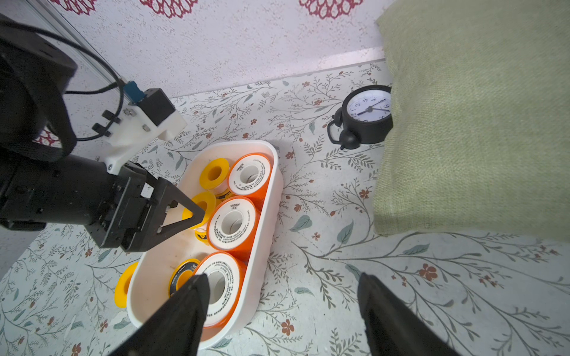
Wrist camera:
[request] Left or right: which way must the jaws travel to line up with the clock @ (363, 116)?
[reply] right
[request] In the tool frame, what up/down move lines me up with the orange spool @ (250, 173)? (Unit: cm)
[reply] down 5.2 centimeters
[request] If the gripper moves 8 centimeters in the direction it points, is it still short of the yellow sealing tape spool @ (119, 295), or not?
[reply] yes
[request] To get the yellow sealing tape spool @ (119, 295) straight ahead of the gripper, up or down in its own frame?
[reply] down
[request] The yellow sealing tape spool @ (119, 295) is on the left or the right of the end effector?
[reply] left
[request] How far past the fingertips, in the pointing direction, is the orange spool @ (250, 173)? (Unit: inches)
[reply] ~8.6 inches
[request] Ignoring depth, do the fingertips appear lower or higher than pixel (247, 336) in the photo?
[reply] higher
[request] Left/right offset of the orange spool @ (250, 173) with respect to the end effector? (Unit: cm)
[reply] left 5.2 centimeters
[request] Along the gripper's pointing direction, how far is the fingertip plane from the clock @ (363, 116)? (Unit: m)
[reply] ~0.261 meters
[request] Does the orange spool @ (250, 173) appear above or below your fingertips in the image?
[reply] above
